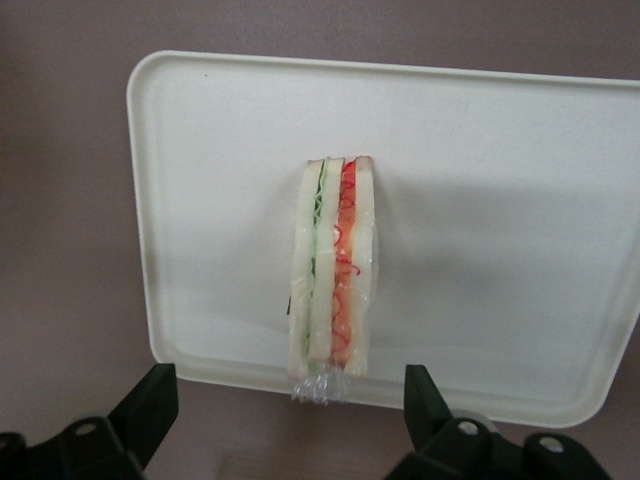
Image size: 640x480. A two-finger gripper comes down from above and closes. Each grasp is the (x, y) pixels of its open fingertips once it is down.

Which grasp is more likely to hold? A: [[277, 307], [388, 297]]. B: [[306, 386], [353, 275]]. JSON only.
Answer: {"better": "A", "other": "slips"}

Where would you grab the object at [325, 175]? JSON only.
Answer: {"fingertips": [[274, 305], [385, 325]]}

